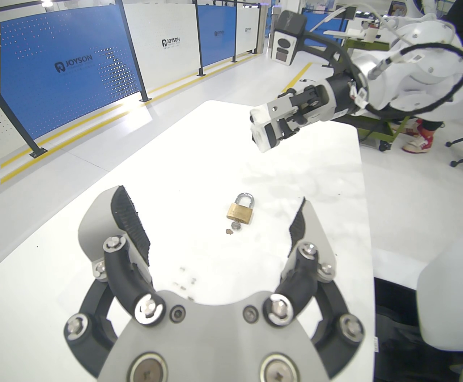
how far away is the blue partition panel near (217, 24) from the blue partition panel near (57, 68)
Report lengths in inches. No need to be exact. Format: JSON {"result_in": 118}
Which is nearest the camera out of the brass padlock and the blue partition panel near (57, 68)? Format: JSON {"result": "brass padlock"}
